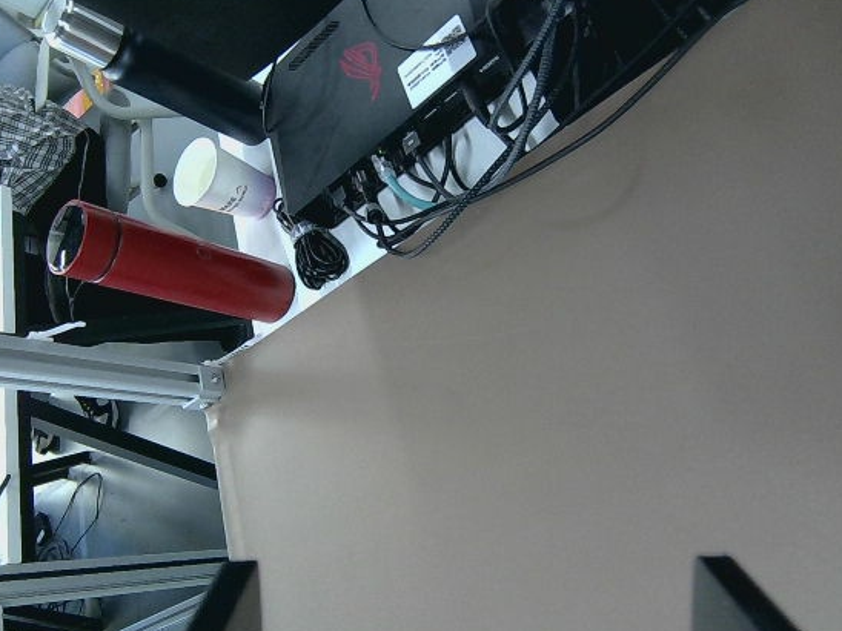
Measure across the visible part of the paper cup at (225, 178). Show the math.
Physical span ~ 6.1 cm
Endpoints: (220, 210), (230, 155)
Span in the image = sqrt((230 - 220)**2 + (210 - 155)**2) = 56 px
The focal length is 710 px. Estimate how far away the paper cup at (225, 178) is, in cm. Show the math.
Depth = focal length * physical span / span in the image = 710 * 6.1 / 56 = 77.3 cm
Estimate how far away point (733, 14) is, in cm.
44.8
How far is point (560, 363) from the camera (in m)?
0.484
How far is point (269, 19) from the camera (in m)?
0.553
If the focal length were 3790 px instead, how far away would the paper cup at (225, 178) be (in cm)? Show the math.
Depth = focal length * physical span / span in the image = 3790 * 6.1 / 56 = 412.8 cm
